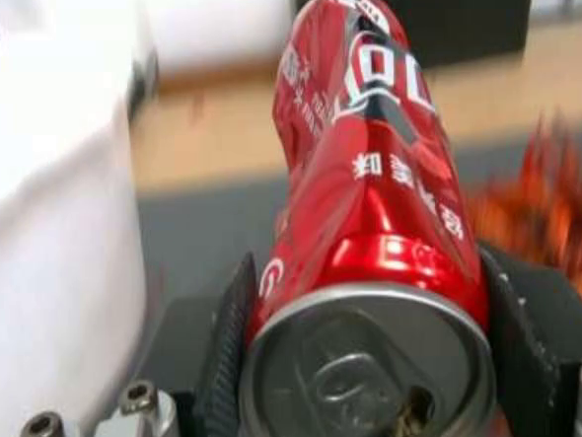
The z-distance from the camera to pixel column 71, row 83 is 0.28 metres.
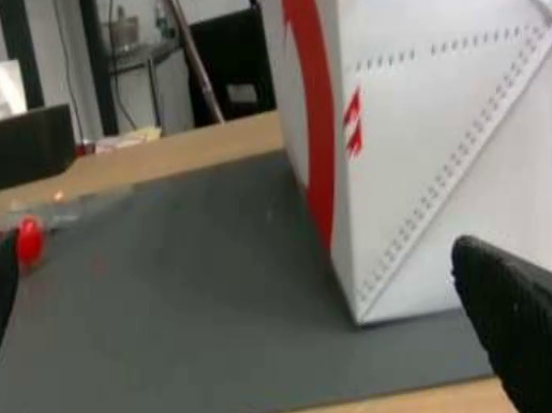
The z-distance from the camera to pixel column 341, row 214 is 0.25 metres.
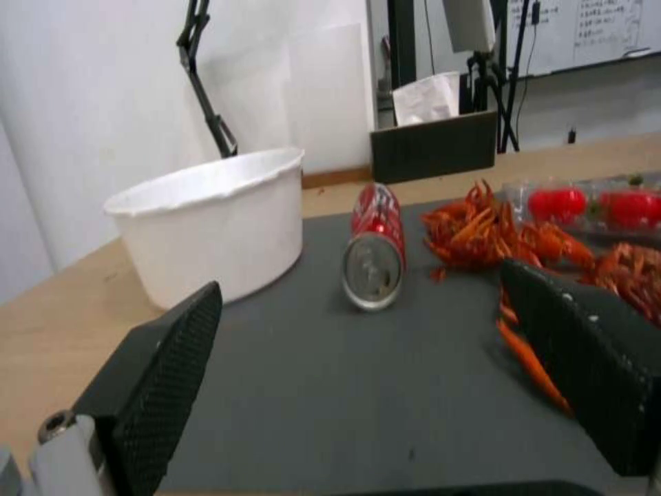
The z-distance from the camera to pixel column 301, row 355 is 0.26 metres.
